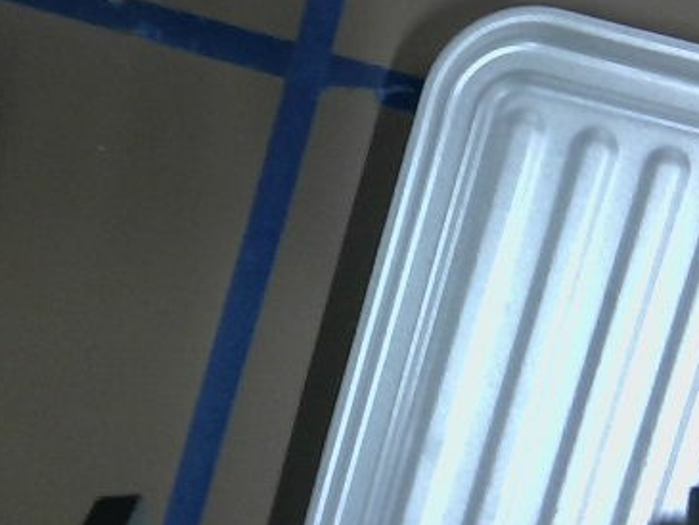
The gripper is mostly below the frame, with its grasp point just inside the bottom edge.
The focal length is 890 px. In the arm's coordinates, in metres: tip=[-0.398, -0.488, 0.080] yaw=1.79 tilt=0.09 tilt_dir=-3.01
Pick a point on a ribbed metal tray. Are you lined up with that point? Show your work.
Ribbed metal tray: at (667, 267)
Where the gripper would land: (387, 395)
Offset right in the picture ~ 0.076 m
Offset up in the picture ~ 0.034 m
Picture right, in the arm's axes = (cos(yaw), sin(yaw)) = (cos(1.79), sin(1.79)) = (-0.217, 0.976)
Picture up, in the arm's axes = (-sin(yaw), cos(yaw)) = (-0.976, -0.217)
Move = offset right * picture right + offset up * picture up = 0.076 * (-0.217, 0.976) + 0.034 * (-0.976, -0.217) = (-0.050, 0.067) m
New position = tip + move = (-0.398, -0.488) + (-0.050, 0.067) = (-0.448, -0.421) m
Length of the move = sqrt((-0.050)**2 + 0.067**2) = 0.084 m
Lined up (within 0.02 m)? 0.084 >= 0.02, so no
